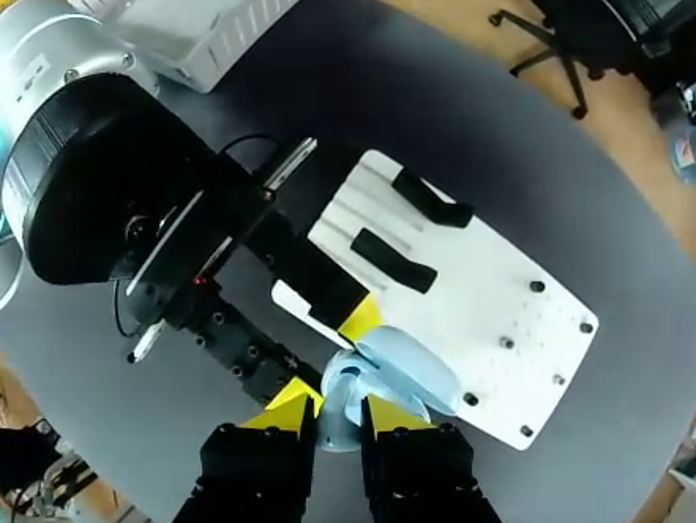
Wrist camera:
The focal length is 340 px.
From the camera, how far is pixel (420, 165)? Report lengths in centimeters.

about 29.4 centimeters

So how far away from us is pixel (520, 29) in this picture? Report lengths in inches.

about 44.9 inches

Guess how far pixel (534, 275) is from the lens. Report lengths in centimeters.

about 28.1 centimeters

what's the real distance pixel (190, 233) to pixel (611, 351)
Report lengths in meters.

about 0.410 meters

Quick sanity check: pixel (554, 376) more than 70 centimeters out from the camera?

no

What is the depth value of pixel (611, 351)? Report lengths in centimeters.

about 28.2 centimeters

